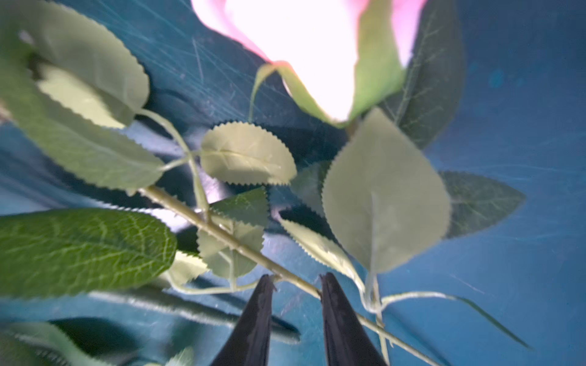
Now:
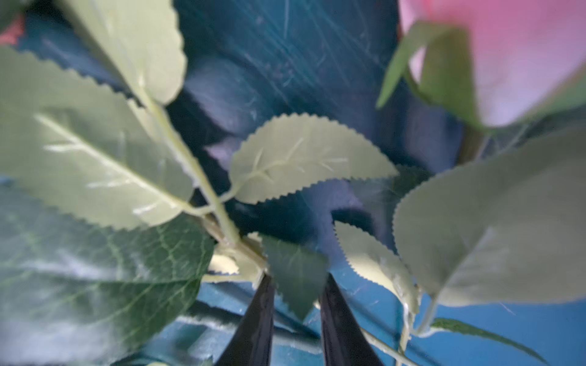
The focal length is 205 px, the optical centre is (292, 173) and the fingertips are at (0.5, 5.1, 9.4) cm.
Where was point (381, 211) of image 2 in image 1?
[319, 204]
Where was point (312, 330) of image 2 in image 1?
[287, 323]
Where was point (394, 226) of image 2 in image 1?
[325, 213]
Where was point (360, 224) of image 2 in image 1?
[303, 221]
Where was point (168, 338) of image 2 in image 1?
[158, 339]
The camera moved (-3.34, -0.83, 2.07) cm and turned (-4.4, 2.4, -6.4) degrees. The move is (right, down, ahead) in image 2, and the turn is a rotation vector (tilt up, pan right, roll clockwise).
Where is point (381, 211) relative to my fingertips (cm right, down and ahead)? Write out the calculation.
Match in image 1: (319, 204)
Lens distortion: small
Without the rotation = (319, 204) rotated by (4.4, -2.4, 6.4) degrees = (307, 190)
Disparity in x = 307 - 381 = -74 px
Pixels from centre = 307 - 292 = 15 px
Depth = (focal length * move right - pixels from centre * move ahead) / disparity = (205 * (-3.34) - 15 * 2.07) / (-74) = (-684.7 - 31.05) / (-74) = -715.75 / (-74) = 9.7 cm
Right of the camera = (x - centre x) * depth / focal length = (381 - 292) * 9.7 / 205 = 4.2 cm
Down from the camera = (y - centre y) * depth / focal length = (211 - 173) * 9.7 / 205 = 1.8 cm
Offset = (right, down, depth) - fingertips = (4.2, 1.8, 9.7) - (0.5, 5.1, 9.4) = (3.7, -3.3, 0.3) cm
Is that point where the fingertips would close? no
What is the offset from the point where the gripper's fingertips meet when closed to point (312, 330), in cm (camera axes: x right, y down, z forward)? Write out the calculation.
Match in image 1: (287, 323)
Lens distortion: small
Without the rotation = (287, 323) rotated by (4.4, -2.4, 6.4) degrees = (264, 299)
Disparity in x = 264 - 312 = -48 px
Pixels from centre = 264 - 292 = -28 px
Depth = (focal length * move right - pixels from centre * move ahead) / disparity = (205 * (-3.34) - (-28) * 2.07) / (-48) = (-684.7 - (-57.96)) / (-48) = -626.74 / (-48) = 13.1 cm
Right of the camera ≈ 1.3 cm
Down from the camera ≈ 9.4 cm
Offset = (right, down, depth) - fingertips = (1.3, 9.4, 13.1) - (0.5, 5.1, 9.4) = (0.8, 4.3, 3.7) cm
Is that point where the fingertips would close? no
